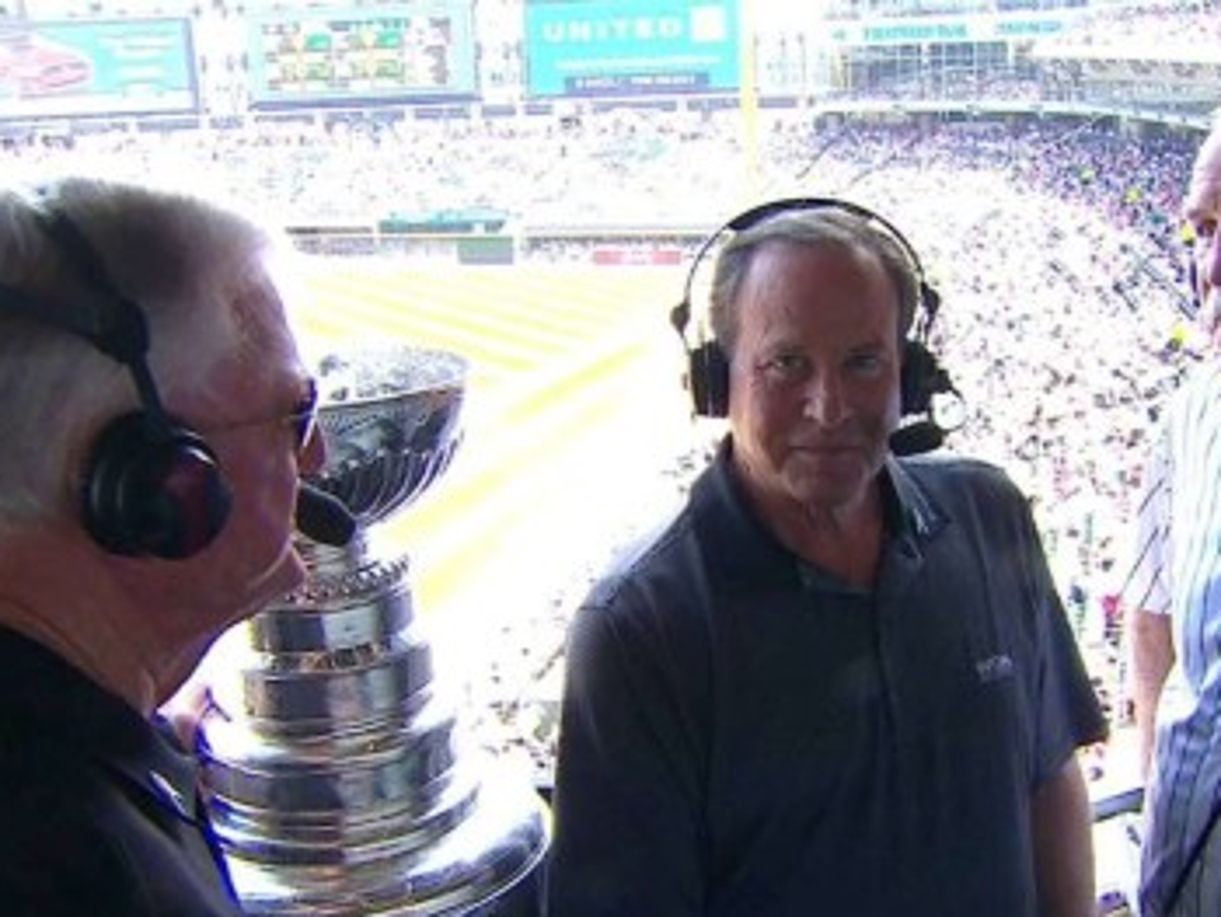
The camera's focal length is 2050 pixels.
Give the depth of the silver trophy relative to the camera. Roughly is fine. Tell me briefly.
Roughly 8 feet from the viewpoint.

For this image, determine the depth of the trophy bowl. Roughly is fine. Tell me briefly.
8 feet.

How much farther off is pixel (580, 796) than pixel (71, 842)? Roughly is fine. Tell me briefly.
Roughly 2 feet.

